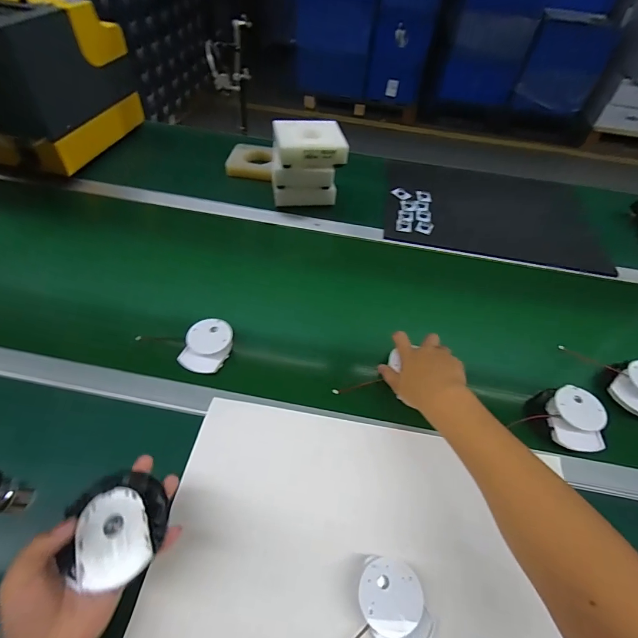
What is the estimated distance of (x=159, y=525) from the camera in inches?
13.50

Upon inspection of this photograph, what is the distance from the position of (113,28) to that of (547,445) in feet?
4.003

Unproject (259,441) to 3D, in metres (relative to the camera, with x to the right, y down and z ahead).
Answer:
(-0.083, 0.170, 0.512)

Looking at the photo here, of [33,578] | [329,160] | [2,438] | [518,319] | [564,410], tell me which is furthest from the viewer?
[518,319]

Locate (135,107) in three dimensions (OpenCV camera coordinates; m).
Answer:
(-0.483, -0.556, 0.965)

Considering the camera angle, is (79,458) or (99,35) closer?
(79,458)

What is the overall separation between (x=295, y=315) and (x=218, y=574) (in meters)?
0.667

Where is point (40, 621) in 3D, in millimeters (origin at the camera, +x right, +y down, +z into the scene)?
(-224, 243, 295)

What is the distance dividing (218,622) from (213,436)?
197 millimetres

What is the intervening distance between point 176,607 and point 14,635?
5.78 inches

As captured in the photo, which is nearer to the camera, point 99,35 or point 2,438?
point 2,438

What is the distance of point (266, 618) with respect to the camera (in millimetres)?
405

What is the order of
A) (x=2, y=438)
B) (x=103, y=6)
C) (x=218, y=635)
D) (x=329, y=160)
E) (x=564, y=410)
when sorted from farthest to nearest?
(x=103, y=6) → (x=329, y=160) → (x=2, y=438) → (x=564, y=410) → (x=218, y=635)

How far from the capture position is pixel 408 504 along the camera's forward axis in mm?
475

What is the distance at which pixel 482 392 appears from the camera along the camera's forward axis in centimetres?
62.2

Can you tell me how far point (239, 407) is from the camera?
52.2 centimetres

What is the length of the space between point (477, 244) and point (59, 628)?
943mm

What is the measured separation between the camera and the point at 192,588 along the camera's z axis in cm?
40.5

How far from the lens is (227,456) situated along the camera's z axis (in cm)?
48.2

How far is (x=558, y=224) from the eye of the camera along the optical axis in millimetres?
778

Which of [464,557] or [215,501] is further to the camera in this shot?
[215,501]

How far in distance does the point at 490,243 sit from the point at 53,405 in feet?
3.104

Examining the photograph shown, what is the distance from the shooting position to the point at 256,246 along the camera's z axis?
94.3cm
